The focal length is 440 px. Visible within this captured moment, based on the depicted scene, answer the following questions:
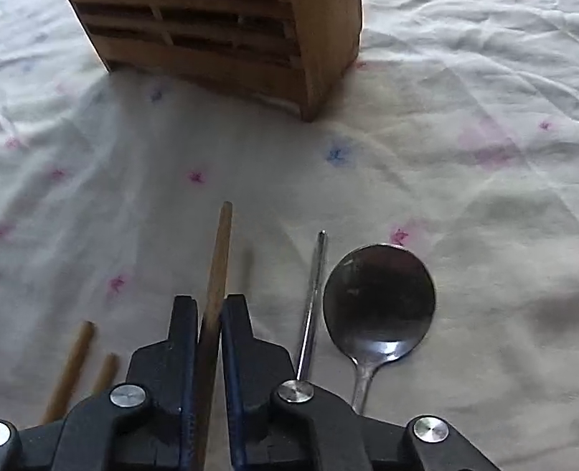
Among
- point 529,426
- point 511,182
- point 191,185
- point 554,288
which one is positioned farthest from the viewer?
point 191,185

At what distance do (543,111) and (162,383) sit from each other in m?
0.187

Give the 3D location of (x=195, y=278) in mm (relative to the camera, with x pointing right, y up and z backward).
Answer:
(-33, -16, -154)

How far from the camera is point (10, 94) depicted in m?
0.242

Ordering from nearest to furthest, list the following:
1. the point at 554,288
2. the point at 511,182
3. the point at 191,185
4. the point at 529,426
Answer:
the point at 529,426
the point at 554,288
the point at 511,182
the point at 191,185

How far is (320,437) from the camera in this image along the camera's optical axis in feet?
0.217

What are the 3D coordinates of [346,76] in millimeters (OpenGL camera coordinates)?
(29, 74, -201)

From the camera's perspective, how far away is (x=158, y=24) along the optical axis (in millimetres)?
183

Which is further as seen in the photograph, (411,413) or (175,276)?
(175,276)

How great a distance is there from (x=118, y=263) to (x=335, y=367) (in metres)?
0.090

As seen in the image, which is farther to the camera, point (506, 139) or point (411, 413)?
point (506, 139)

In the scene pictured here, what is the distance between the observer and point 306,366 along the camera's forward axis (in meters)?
0.133

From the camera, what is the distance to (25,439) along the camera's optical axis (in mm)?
59

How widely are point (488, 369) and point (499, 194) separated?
2.60 inches

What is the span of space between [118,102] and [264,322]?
5.73 inches

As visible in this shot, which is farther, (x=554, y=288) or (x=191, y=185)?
(x=191, y=185)

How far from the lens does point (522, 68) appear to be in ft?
0.616

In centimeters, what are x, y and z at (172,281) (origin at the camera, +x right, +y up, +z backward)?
(-4.1, -1.7, -15.4)

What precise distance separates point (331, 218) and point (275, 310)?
0.040 m

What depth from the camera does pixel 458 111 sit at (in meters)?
0.179

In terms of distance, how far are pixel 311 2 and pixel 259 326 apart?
11.8 centimetres

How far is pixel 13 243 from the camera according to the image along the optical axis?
6.79 inches

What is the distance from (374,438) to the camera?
7.0 centimetres
